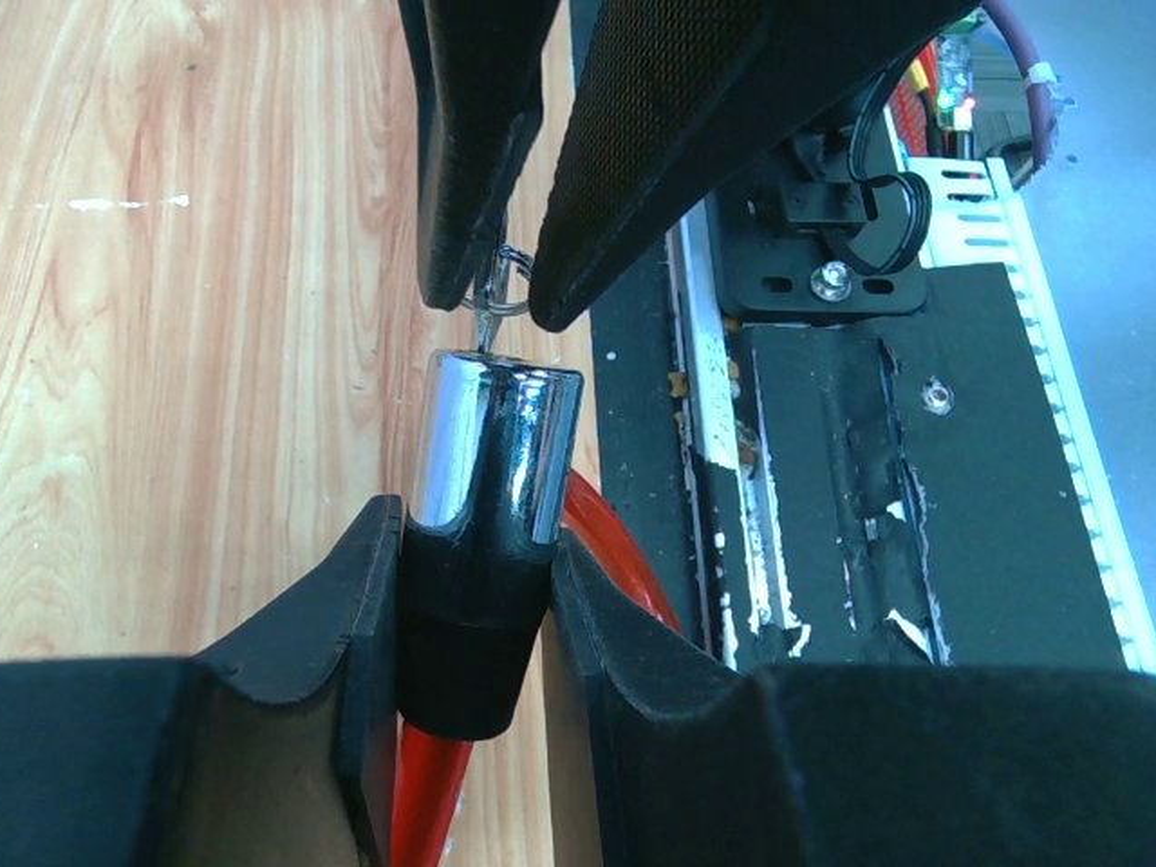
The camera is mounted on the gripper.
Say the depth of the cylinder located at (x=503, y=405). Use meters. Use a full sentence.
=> The cylinder located at (x=503, y=405) is at a depth of 0.113m.
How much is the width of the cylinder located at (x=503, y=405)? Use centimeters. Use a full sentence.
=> From the image, the width of the cylinder located at (x=503, y=405) is estimated at 2.3cm.
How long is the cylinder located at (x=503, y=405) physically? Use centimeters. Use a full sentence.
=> The actual length of the cylinder located at (x=503, y=405) is close to 5.7cm.
